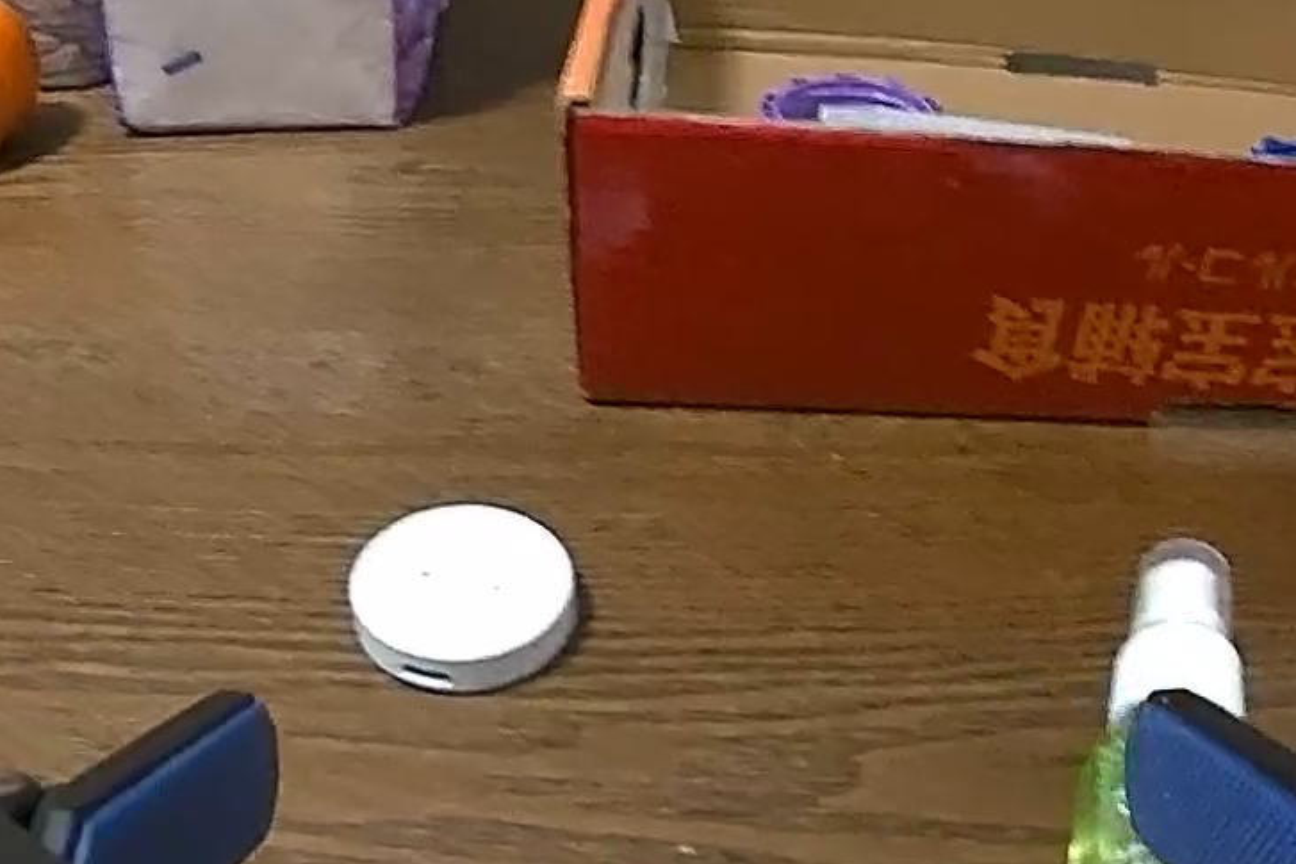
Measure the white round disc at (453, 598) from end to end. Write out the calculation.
True size: about 4.2 cm
Edges: (348, 598), (580, 598)
Size in the image = 580 - 348 = 232 px
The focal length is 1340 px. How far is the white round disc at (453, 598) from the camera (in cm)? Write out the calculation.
Distance = focal length * true size / size in the image = 1340 * 4.2 / 232 = 24.3 cm
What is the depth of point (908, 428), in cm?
29.5
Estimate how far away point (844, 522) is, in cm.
26.9
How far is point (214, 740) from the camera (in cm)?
12.1
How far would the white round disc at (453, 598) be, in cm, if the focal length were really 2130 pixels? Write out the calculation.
Distance = focal length * true size / size in the image = 2130 * 4.2 / 232 = 38.6 cm
